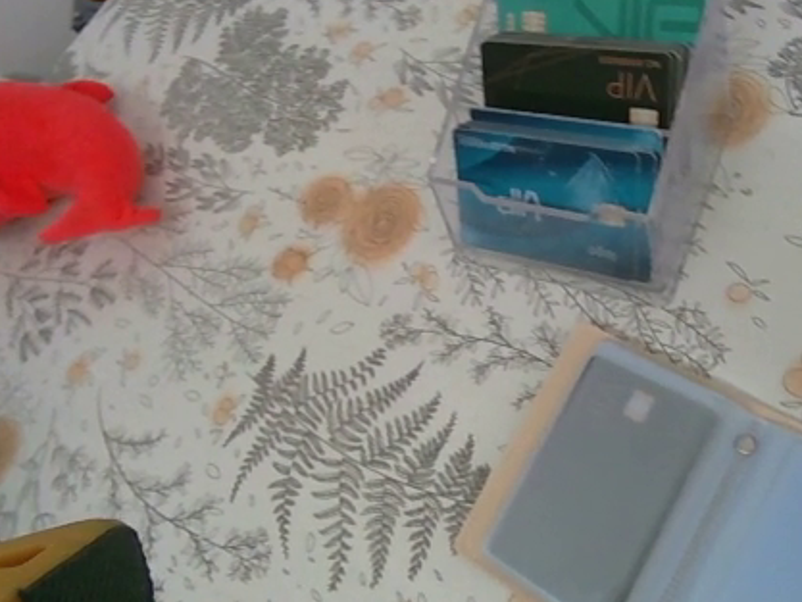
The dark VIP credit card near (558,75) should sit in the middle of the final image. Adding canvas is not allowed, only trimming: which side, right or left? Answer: Left.
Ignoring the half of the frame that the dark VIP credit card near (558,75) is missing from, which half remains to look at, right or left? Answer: Right.
